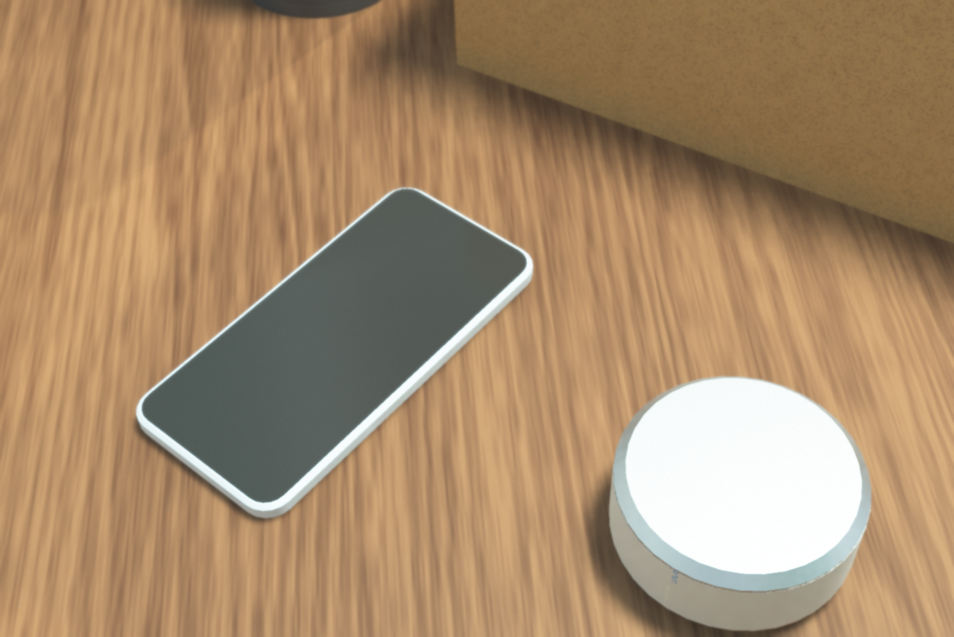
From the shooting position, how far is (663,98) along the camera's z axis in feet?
1.95

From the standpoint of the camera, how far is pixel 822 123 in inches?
21.96

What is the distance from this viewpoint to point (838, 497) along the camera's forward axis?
0.45 m

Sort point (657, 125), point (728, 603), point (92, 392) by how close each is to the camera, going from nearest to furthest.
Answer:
1. point (728, 603)
2. point (92, 392)
3. point (657, 125)

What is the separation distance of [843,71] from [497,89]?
0.546 ft

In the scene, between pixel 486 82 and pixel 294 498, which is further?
pixel 486 82

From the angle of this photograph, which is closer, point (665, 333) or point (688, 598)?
point (688, 598)

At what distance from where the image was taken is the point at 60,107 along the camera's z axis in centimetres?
63.3

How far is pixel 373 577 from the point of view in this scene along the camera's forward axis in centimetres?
47.1

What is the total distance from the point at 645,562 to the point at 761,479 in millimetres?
47

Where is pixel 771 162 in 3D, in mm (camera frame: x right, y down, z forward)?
(126, -67, 587)

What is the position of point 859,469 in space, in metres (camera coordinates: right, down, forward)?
(0.126, 0.050, 0.454)

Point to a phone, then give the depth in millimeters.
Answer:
[333,350], 526 millimeters

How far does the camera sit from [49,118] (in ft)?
2.06

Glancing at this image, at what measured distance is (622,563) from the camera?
1.533 feet

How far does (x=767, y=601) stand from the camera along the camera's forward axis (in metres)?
0.43

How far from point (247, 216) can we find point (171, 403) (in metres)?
0.11

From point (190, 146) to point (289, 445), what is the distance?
7.06 inches
